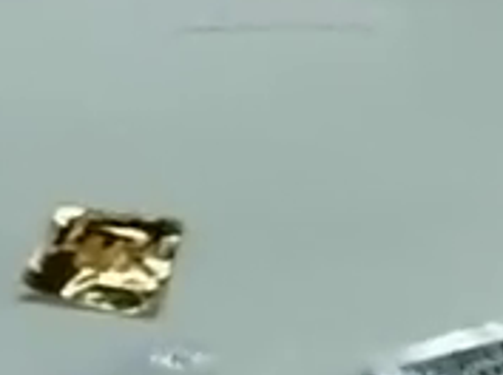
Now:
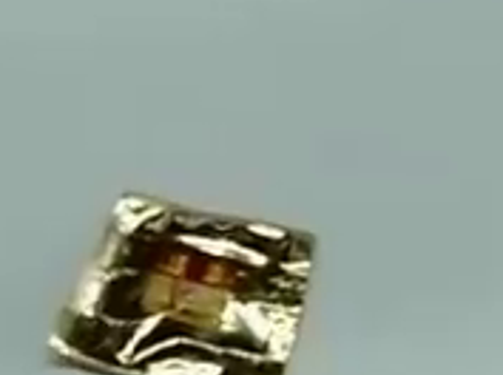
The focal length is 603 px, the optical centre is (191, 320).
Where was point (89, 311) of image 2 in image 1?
[43, 270]
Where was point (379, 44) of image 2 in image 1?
[240, 98]
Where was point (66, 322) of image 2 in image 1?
[29, 277]
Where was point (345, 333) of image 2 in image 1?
[209, 279]
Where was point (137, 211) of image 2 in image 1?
[70, 213]
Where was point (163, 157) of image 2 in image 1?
[85, 181]
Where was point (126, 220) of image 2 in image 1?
[63, 218]
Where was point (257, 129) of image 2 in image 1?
[148, 161]
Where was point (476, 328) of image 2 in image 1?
[293, 267]
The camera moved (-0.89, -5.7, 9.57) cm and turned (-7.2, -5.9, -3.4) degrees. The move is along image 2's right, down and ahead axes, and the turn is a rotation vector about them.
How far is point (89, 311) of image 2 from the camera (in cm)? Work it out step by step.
In image 1: (43, 270)
Lens distortion: small
With the camera's turn undone = (43, 270) rotated by (7.2, 5.9, 3.4) degrees = (111, 187)
Parallax in y = 187 − 311 = -124 px
Pixels from centre = 187 − 320 = -133 px
Depth = (focal length × move down − pixels from centre × move ahead) ÷ parallax = (603 × (-5.7) − (-133) × 9.57) ÷ (-124) = (-3437.1 − (-1272.81)) ÷ (-124) = -2164.29 ÷ (-124) = 17.5 cm
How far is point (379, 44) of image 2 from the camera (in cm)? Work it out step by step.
In image 1: (240, 98)
Lens distortion: too large to triangulate
Depth by eye ≈ 25.3 cm
